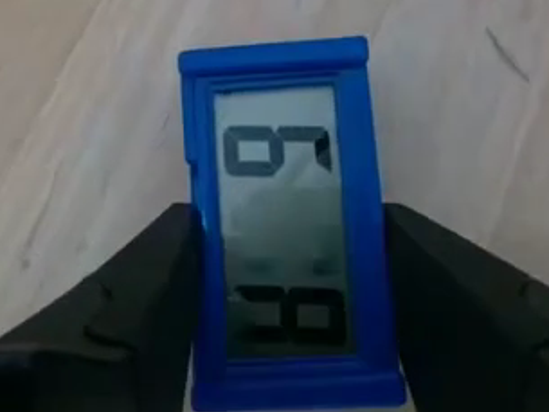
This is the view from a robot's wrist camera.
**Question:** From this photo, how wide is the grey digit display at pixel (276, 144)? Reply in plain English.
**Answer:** The width of the grey digit display at pixel (276, 144) is 2.0 centimetres.

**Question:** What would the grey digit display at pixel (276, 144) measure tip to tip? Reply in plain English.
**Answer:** The estimate for the length of the grey digit display at pixel (276, 144) is 4.4 centimetres.

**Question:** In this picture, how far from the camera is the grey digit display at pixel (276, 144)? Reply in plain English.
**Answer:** The grey digit display at pixel (276, 144) lies at roughly 10.1 centimetres from the camera.

